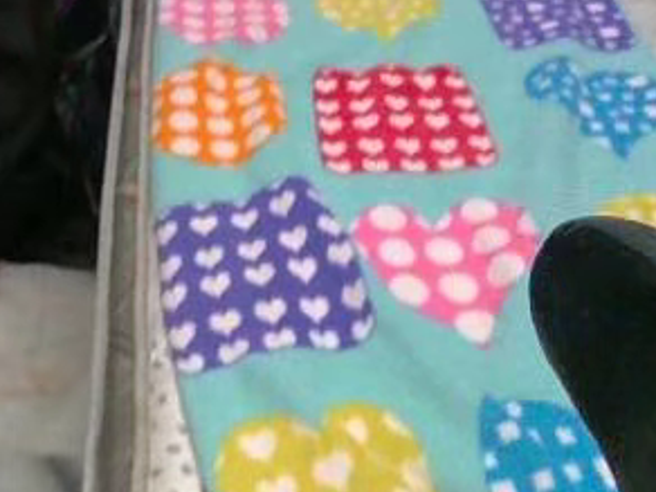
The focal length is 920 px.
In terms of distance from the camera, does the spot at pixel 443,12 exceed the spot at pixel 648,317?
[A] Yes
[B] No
A
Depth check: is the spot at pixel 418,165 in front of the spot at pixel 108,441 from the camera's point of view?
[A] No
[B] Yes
A
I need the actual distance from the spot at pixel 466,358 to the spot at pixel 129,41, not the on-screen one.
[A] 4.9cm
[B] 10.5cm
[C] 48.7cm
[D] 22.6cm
C
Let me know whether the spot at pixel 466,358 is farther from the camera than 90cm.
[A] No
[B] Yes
A
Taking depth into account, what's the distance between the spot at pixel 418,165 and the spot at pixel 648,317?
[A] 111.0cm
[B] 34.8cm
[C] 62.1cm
C
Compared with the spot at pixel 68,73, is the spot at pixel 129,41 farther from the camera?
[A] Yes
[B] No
B
